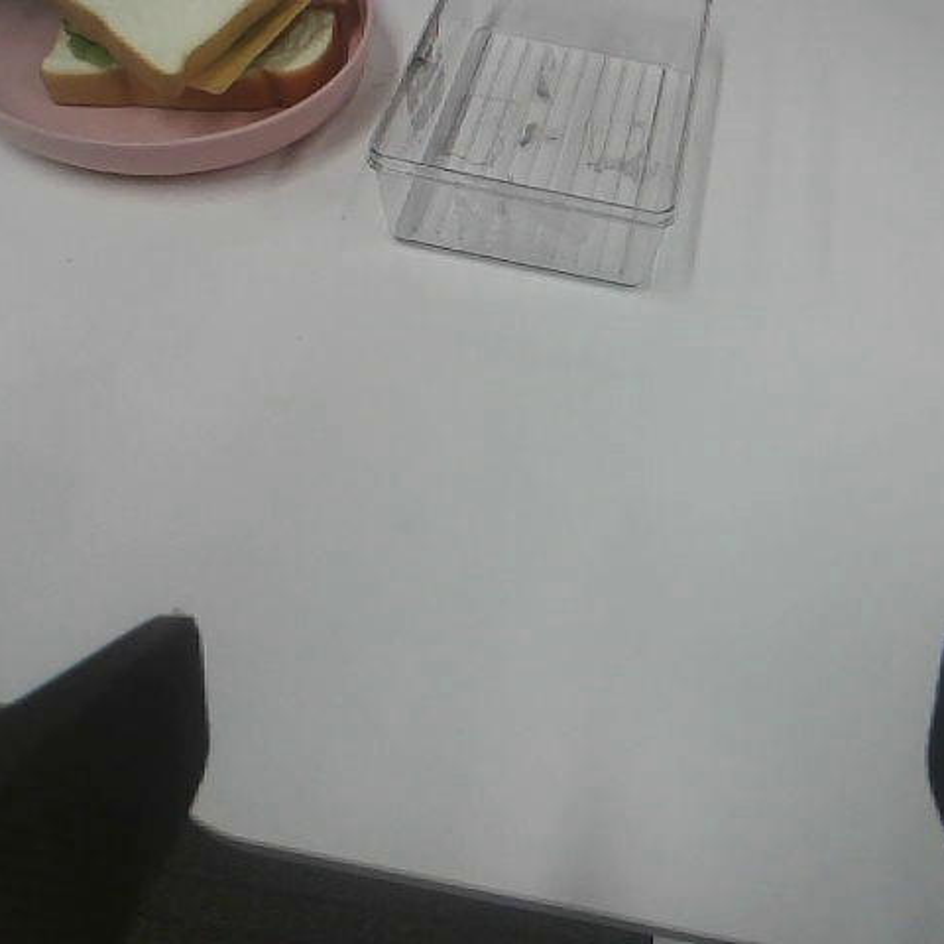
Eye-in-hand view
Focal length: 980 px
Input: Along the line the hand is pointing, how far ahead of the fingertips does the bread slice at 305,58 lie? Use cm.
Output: 41.3cm
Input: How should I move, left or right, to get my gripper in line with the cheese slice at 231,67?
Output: left
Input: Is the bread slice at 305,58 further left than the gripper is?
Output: yep
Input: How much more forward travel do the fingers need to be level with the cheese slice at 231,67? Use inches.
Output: 15.6in
